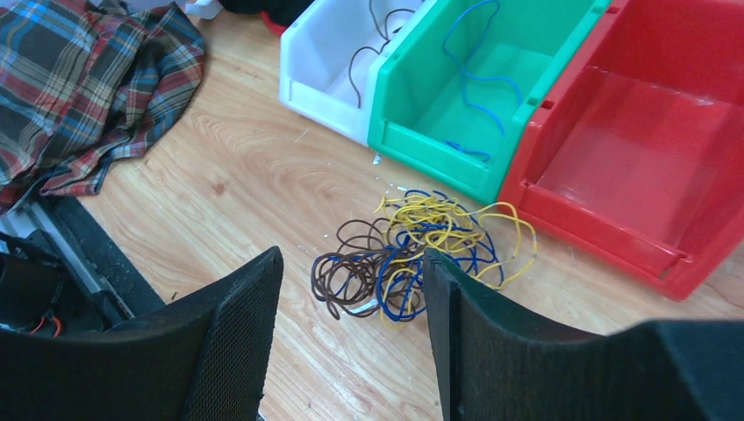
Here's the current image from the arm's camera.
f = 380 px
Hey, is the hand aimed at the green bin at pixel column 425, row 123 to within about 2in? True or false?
false
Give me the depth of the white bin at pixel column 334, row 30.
15.1in
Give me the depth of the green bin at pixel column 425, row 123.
13.9in
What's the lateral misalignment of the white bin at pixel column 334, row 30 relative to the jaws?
1.2in to the left
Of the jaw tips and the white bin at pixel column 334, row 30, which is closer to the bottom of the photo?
the jaw tips
